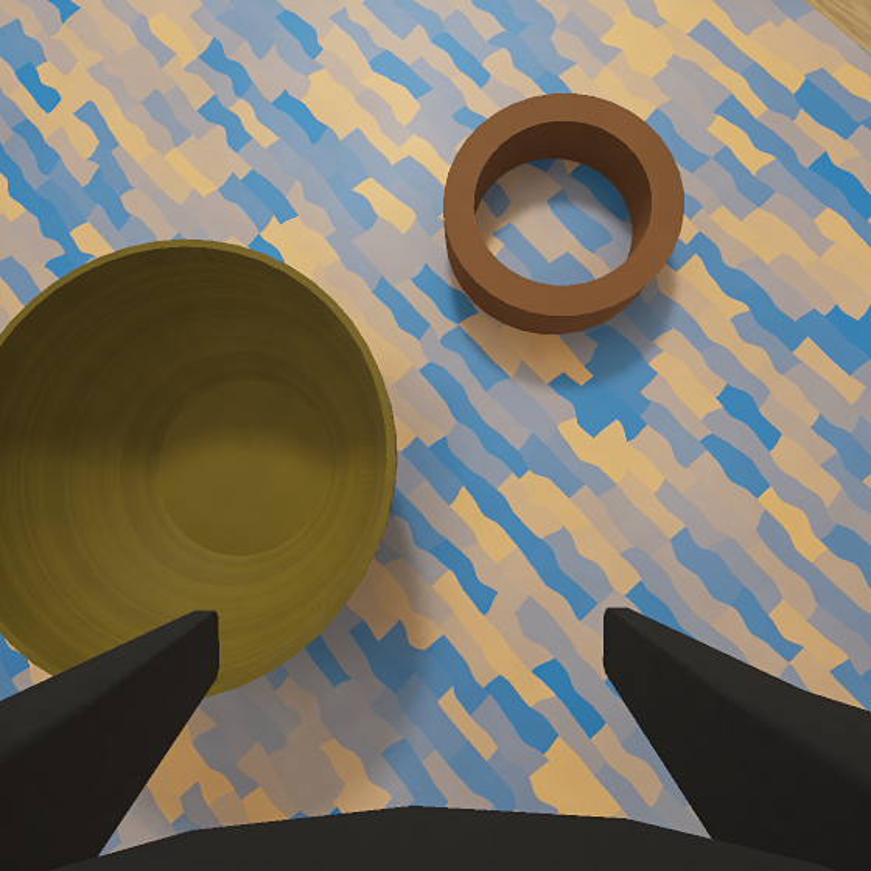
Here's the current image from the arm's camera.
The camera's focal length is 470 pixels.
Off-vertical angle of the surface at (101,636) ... 22°
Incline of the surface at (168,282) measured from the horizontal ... 70°
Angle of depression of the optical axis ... 83°
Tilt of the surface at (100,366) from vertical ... 33°
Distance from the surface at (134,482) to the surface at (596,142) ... 10 inches
